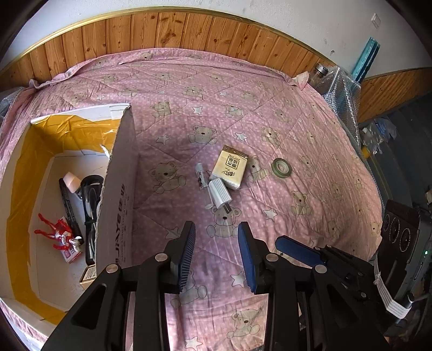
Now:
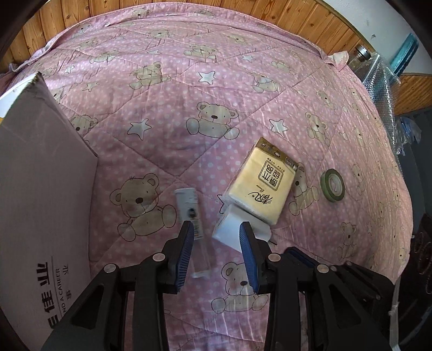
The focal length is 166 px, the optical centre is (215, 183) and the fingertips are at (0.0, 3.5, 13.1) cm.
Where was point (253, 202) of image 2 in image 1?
[225, 176]
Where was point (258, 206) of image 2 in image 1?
[227, 177]
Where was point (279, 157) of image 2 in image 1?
[236, 153]
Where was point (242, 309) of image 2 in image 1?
[226, 235]
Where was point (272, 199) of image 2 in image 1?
[234, 174]
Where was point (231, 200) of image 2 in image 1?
[213, 175]
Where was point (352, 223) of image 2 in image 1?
[302, 192]
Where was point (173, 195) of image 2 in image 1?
[184, 171]
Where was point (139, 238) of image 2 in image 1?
[166, 192]
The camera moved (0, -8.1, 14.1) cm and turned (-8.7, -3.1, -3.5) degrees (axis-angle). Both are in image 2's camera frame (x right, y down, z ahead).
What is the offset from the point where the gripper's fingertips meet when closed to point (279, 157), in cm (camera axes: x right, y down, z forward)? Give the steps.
Same point in image 1: (236, 153)
Lens distortion: small
Corrected for the turn = (236, 153) rotated by (8.7, 3.1, 3.5) degrees = (249, 127)
Disparity in x = 249 - 279 = -30 px
Pixels from centre = 249 - 215 = 34 px
Depth = (focal length · move right - pixels from centre · move ahead) / disparity = (166 · 0 - 34 · 14.1) / (-30) = (0 - 479.4) / (-30) = -479.4 / (-30) = 16.0 cm
Right of the camera ≈ 6.5 cm
Down from the camera ≈ -2.6 cm
Offset = (right, down, depth) - fingertips = (6.5, -2.6, 16.0) - (0.0, 3.5, 13.1) = (6.5, -6.1, 2.9) cm
If I closed now, would that point be between the fingertips? no
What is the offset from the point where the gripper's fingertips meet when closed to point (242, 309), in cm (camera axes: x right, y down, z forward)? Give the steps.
Same point in image 1: (226, 235)
Lens distortion: too large to triangulate
Depth by eye ≈ 13.1 cm
Right of the camera ≈ 2.7 cm
Down from the camera ≈ 12.8 cm
Offset = (right, down, depth) - fingertips = (2.7, 12.8, 13.1) - (0.0, 3.5, 13.1) = (2.7, 9.3, 0.0) cm
If I closed now, would that point be between the fingertips? no
